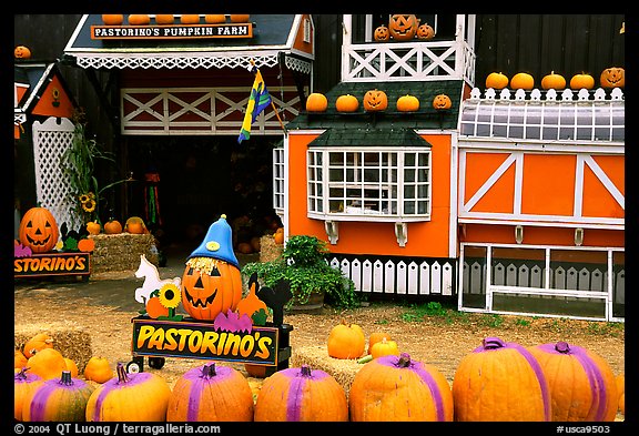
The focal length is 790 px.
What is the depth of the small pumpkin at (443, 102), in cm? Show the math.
Endpoints: (432, 103), (452, 103)
True span ≈ 28.8 cm
Span in pixels = 452 - 432 = 20 px
Distance from the camera = focal length * true span / span in pixels = 790 * 28.8 / 20 = 1137.6 cm
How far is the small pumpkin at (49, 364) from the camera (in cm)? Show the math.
Endpoints: (27, 364), (66, 364)
True span ≈ 31.6 cm
Span in pixels = 66 - 27 = 39 px
Distance from the camera = focal length * true span / span in pixels = 790 * 31.6 / 39 = 640.1 cm
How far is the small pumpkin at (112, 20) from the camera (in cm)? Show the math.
Endpoints: (101, 19), (123, 19)
True span ≈ 38.1 cm
Span in pixels = 123 - 101 = 22 px
Distance from the camera = focal length * true span / span in pixels = 790 * 38.1 / 22 = 1368.1 cm
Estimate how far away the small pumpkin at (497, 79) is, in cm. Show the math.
Endpoints: (485, 80), (508, 80)
True span ≈ 37.2 cm
Span in pixels = 508 - 485 = 23 px
Distance from the camera = focal length * true span / span in pixels = 790 * 37.2 / 23 = 1277.7 cm
